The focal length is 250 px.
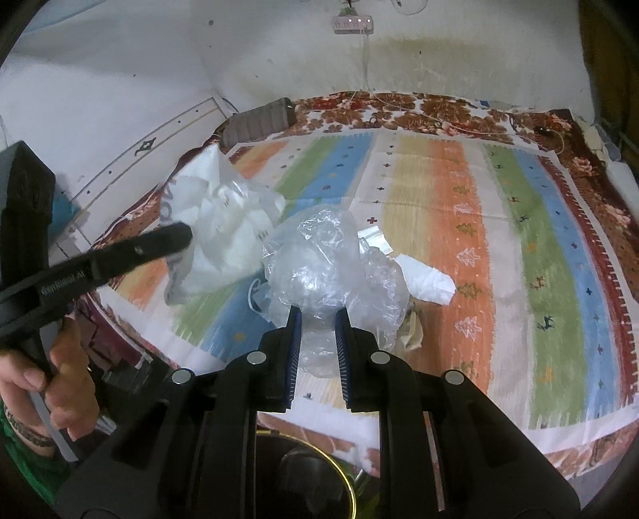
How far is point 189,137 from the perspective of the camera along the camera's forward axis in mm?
1131

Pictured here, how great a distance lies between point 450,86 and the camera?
0.769 meters

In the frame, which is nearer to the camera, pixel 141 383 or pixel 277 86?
pixel 141 383

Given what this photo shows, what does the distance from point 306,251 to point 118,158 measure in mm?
1277

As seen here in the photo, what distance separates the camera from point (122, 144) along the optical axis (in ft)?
2.737

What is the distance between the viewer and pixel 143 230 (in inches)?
27.24

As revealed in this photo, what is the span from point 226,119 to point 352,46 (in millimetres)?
849

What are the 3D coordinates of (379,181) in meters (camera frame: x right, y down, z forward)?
(0.152, -0.176, 0.571)

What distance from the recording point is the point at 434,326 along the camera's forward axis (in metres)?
0.302

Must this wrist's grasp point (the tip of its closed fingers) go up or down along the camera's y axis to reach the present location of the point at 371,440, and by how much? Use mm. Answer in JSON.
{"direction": "down", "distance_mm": 184}

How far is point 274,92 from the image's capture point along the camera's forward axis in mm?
1151

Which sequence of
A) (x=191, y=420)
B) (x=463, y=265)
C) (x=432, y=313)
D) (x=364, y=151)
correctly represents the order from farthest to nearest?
1. (x=364, y=151)
2. (x=463, y=265)
3. (x=432, y=313)
4. (x=191, y=420)

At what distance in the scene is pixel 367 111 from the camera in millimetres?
914

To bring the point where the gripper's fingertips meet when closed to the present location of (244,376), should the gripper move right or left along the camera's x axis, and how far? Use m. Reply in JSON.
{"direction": "left", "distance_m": 0.024}

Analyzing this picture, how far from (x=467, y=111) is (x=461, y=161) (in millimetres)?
399

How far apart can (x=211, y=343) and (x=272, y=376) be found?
0.348 metres

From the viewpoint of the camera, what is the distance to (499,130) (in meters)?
0.638

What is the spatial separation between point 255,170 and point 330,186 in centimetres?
32.4

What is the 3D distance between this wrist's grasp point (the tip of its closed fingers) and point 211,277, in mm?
71

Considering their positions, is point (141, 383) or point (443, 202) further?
point (141, 383)

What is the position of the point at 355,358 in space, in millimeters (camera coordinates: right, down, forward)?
(13, 37, 79)

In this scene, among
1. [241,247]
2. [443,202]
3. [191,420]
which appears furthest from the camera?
[443,202]

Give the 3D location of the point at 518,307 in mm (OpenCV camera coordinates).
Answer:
(309, 84, 274)

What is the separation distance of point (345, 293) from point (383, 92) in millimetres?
1158

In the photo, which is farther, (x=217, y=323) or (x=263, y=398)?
(x=217, y=323)

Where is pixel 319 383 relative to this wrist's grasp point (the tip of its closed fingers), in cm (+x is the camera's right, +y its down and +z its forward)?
(0.2, 13.1, 15.4)

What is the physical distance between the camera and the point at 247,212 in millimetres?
163
